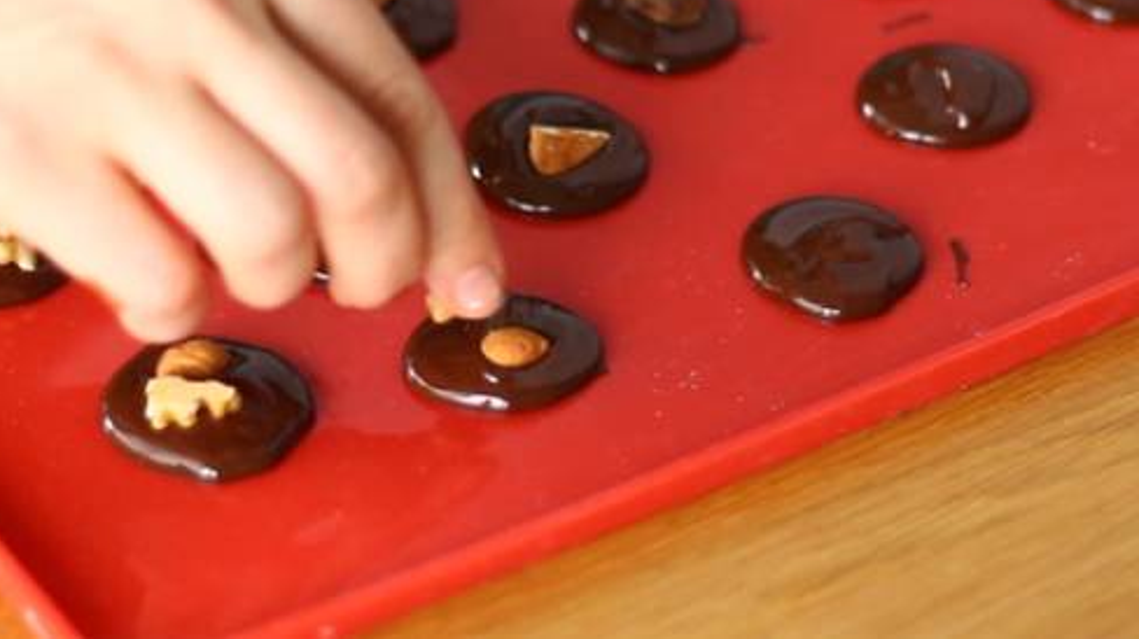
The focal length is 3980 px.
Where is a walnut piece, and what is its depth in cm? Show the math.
Pixel: (187, 402)
Endpoints: (148, 404), (241, 397)
Size in the image = √((241 − 148)² + (404 − 397)²) = 93 px
Actual size ≈ 2.0 cm
Distance from the camera = focal length × actual size / size in the image = 3980 × 2.0 / 93 = 85.6 cm
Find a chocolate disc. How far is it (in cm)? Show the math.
Pixel: (208, 434)
Endpoints: (103, 423), (311, 411)
Size in the image = √((311 − 103)² + (423 − 411)²) = 208 px
Actual size ≈ 4.4 cm
Distance from the camera = focal length × actual size / size in the image = 3980 × 4.4 / 208 = 84.2 cm
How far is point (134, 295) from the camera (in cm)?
76.0
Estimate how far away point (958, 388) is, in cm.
85.2
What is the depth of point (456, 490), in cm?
83.4
